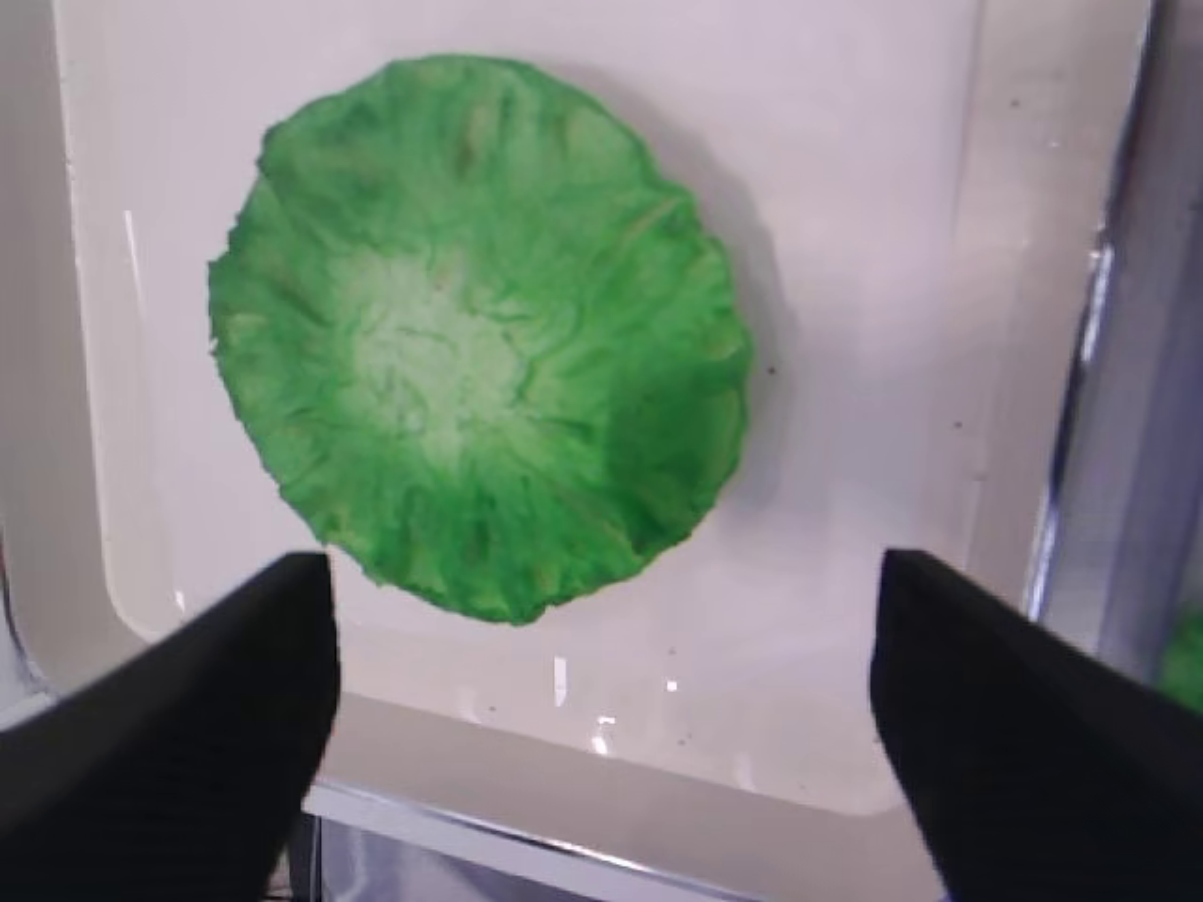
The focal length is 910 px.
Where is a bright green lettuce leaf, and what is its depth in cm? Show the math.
Pixel: (482, 352)
Opposite edges: (346, 90), (616, 579)
Span in pixels = √((616 - 346)² + (579 - 90)²) = 559 px
True span ≈ 11.4 cm
Distance = focal length × true span / span in pixels = 910 × 11.4 / 559 = 18.6 cm
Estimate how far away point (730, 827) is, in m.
0.219
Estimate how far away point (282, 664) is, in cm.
10.3
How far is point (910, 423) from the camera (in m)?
0.191
